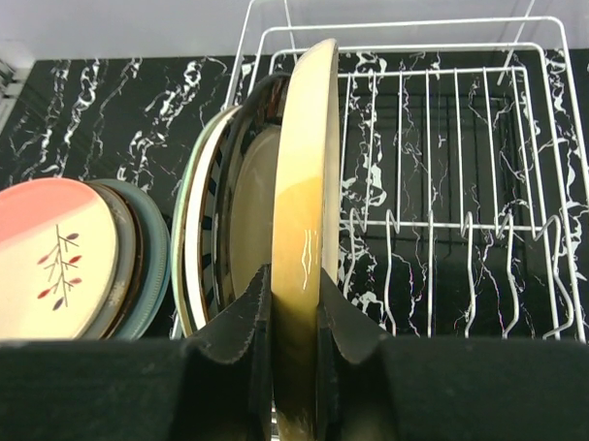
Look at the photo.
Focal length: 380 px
Of the spot at (130,177) and the spot at (488,313), which is a longer way from the camera? spot at (130,177)
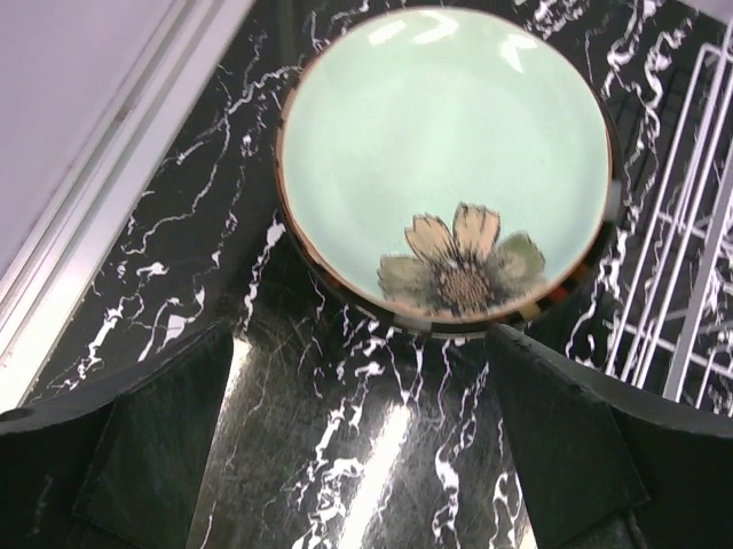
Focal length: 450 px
Of the spot at (257,137) and the spot at (612,217), which is a longer way from the camera? spot at (257,137)
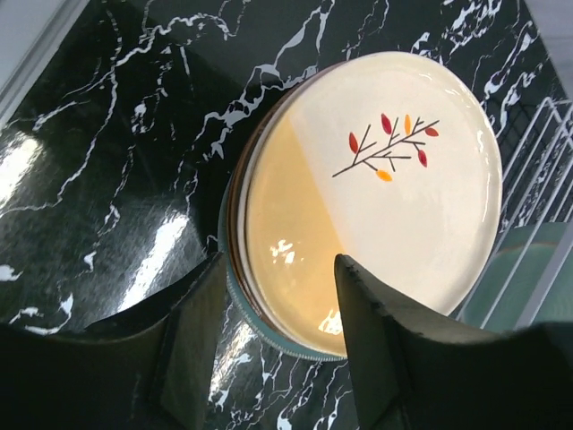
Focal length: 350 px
Of the spot at (483,251) and the spot at (445,81), which is a longer way from the camera? spot at (483,251)
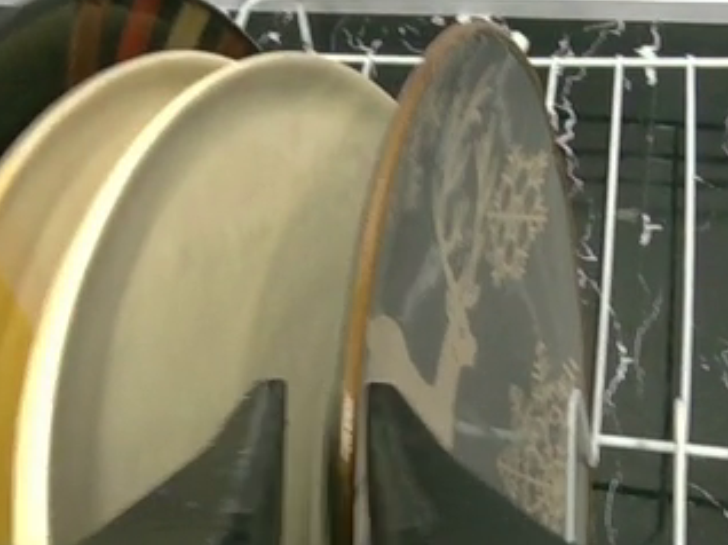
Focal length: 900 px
Of the spot at (591,145) and the spot at (248,246), which is a longer way from the camera? spot at (591,145)
